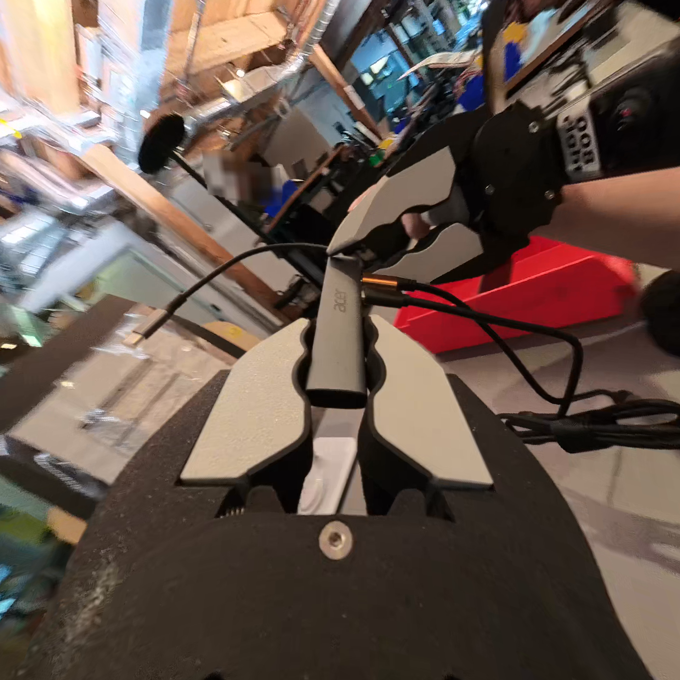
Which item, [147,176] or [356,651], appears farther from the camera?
[147,176]

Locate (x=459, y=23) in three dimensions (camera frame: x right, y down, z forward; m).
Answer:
(2.003, -5.292, 4.766)

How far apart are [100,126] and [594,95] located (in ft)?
11.359

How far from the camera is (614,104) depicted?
0.126 meters

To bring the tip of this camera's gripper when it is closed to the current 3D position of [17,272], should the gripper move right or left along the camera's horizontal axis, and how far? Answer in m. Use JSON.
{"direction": "left", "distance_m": 2.710}

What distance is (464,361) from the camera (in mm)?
470

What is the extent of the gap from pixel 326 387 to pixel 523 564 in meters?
0.062

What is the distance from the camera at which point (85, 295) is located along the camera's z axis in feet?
11.883

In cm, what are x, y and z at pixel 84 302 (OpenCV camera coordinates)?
(-321.8, -47.5, 359.3)

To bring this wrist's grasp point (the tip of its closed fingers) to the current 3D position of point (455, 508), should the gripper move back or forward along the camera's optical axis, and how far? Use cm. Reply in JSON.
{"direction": "back", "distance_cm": 8.6}

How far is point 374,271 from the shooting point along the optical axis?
7.23 inches

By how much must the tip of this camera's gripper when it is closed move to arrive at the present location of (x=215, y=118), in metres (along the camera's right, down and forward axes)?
(-1.694, -3.008, 3.741)

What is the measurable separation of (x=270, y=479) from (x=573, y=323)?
438mm

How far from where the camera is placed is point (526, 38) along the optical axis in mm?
1643

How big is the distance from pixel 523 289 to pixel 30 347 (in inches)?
215.32

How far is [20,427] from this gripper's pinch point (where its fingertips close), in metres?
0.459

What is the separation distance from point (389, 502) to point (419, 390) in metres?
0.360

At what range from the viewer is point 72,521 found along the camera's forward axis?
0.334m

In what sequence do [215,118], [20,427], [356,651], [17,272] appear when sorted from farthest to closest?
[215,118] > [17,272] > [20,427] > [356,651]

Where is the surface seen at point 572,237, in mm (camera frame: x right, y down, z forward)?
(213, -94, 261)

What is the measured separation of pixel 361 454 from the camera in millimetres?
81

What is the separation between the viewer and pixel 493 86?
632 millimetres

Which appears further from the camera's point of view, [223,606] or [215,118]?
[215,118]

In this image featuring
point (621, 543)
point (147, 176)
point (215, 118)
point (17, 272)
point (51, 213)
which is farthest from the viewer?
point (215, 118)

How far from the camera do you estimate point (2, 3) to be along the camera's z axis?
1.725m

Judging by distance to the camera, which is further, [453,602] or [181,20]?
[181,20]

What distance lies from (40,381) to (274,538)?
54.4 centimetres
